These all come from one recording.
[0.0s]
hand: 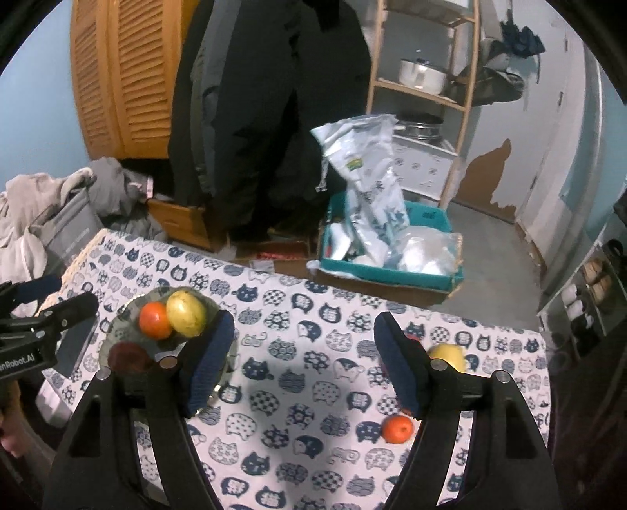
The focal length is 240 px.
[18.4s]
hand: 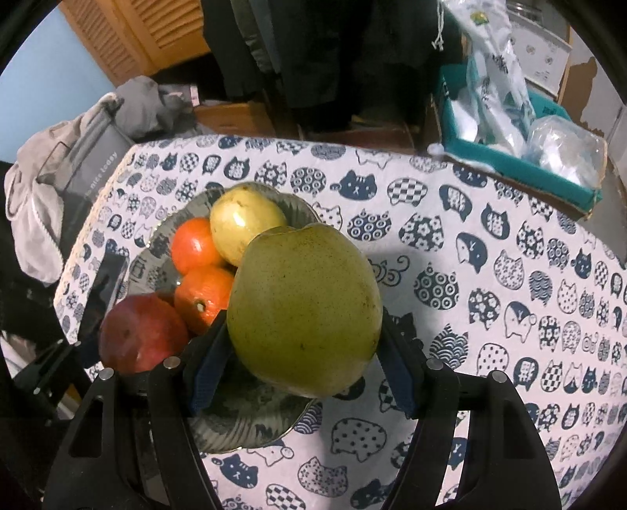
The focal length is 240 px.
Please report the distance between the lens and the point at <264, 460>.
The point at <264, 460> sits about 15.5 centimetres away.
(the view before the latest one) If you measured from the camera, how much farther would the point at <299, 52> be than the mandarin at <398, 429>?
Just about 16.0 centimetres.
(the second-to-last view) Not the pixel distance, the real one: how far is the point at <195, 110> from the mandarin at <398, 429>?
Roughly 73.8 centimetres in a straight line.
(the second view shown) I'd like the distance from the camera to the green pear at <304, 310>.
Close to 8.0 centimetres.
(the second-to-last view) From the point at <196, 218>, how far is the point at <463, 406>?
My estimate is 93.8 centimetres.
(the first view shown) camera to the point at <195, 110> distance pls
About 47.3 centimetres from the camera.
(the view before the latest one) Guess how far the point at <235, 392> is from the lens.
The point at <235, 392> sits about 29.1 centimetres away.
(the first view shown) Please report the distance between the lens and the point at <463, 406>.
The depth is 5.8 centimetres.
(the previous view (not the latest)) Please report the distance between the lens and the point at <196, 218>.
Looks like 85.3 centimetres.
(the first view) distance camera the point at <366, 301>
Somewhere near 40.4 centimetres.
